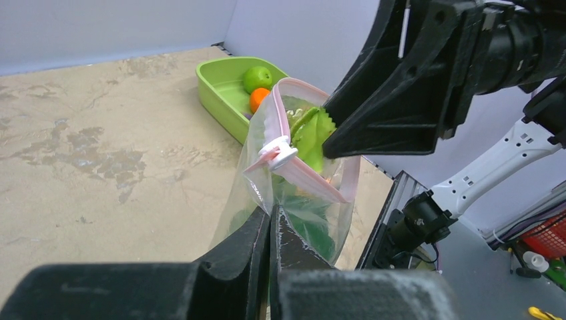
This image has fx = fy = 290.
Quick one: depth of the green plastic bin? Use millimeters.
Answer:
~754 millimeters
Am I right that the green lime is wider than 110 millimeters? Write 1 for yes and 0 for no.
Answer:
0
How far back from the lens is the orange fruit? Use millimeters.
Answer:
~722 millimeters
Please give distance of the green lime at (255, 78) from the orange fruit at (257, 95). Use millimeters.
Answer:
~68 millimeters
